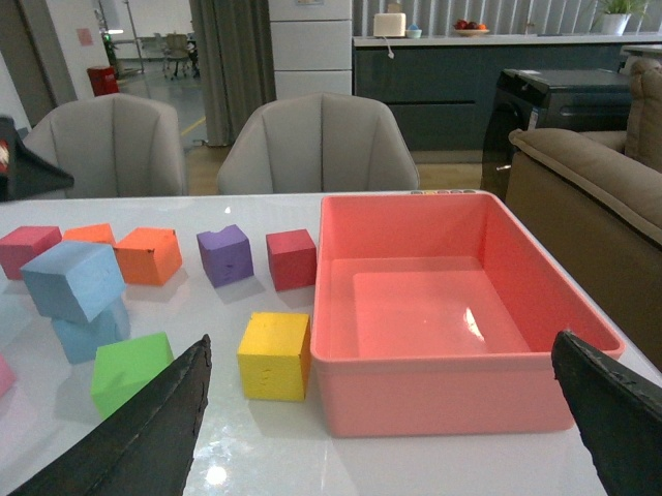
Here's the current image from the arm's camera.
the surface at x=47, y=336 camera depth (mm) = 499
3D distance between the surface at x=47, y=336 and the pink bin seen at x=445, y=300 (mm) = 501
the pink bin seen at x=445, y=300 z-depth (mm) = 541
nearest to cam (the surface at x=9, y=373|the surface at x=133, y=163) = surface at x=9, y=373
